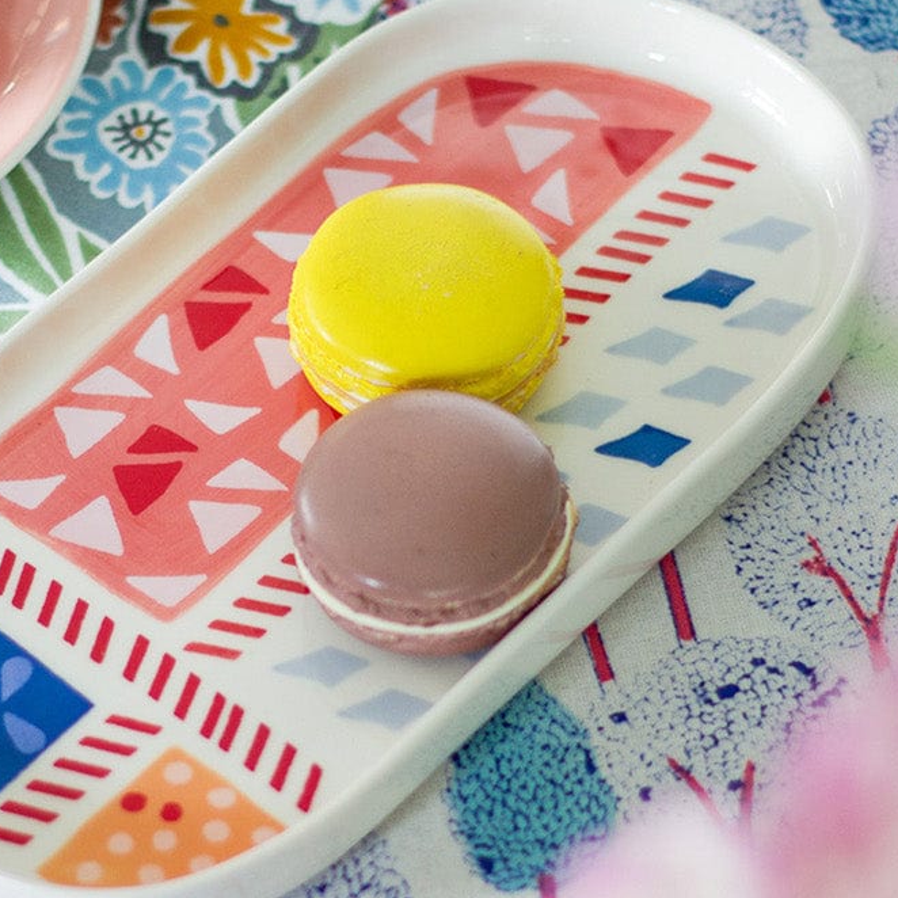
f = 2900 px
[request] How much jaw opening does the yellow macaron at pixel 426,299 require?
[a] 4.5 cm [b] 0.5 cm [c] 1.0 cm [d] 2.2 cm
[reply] a
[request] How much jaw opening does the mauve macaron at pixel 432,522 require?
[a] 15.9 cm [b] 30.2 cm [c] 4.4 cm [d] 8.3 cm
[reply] c
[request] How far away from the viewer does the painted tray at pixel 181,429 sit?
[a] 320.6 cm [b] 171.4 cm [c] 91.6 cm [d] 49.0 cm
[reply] d
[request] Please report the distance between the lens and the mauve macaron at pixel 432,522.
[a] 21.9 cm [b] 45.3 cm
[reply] b
